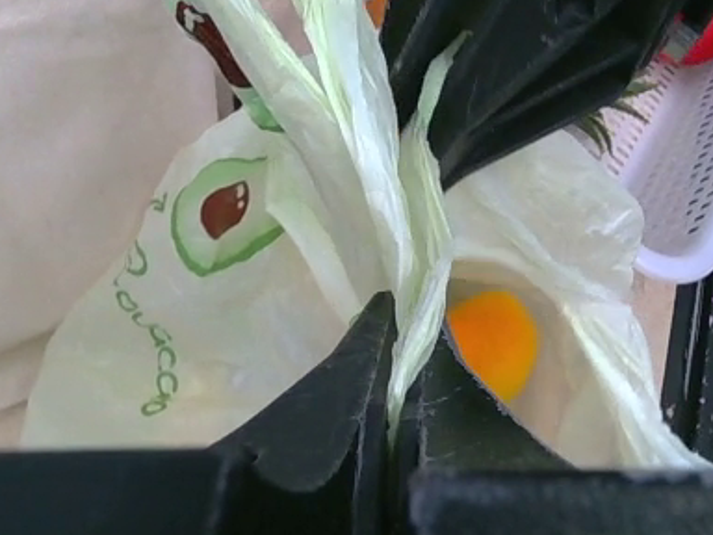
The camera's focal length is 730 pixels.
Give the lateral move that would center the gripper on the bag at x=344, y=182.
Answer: 0.4 in left.
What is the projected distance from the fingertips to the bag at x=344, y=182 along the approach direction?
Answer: Roughly 0.3 in.
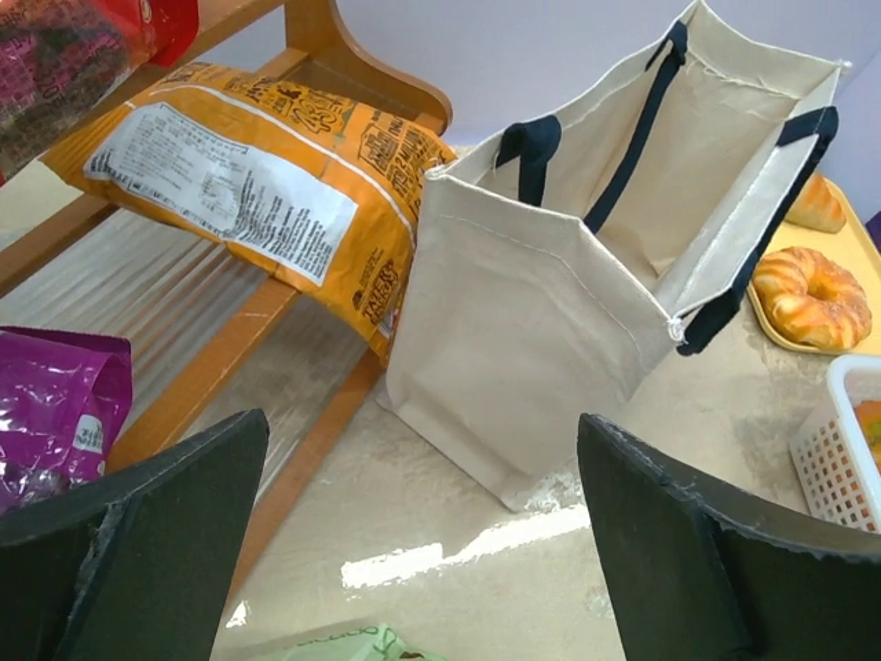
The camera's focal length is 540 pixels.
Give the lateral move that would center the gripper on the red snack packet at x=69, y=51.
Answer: 3.7 in left.
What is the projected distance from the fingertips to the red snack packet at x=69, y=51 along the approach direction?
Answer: Roughly 2.8 in.
